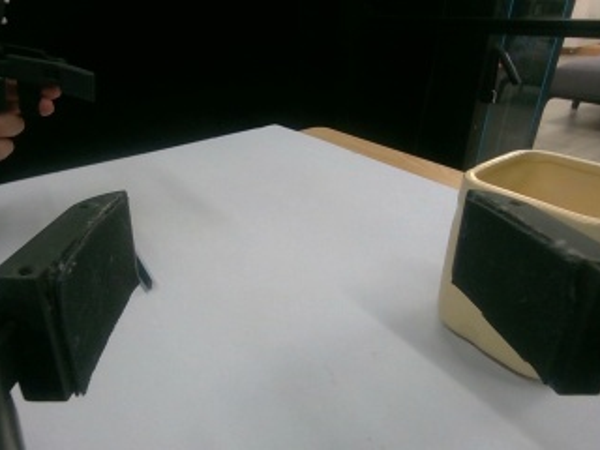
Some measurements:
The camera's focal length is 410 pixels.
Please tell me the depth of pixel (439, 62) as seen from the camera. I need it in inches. 61.8 in
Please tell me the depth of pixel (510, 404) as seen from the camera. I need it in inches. 9.3 in
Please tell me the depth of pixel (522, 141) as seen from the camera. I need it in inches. 83.6 in
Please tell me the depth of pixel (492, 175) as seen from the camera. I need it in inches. 10.3 in
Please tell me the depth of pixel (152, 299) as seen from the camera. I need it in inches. 12.4 in
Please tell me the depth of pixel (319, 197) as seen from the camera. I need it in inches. 18.7 in
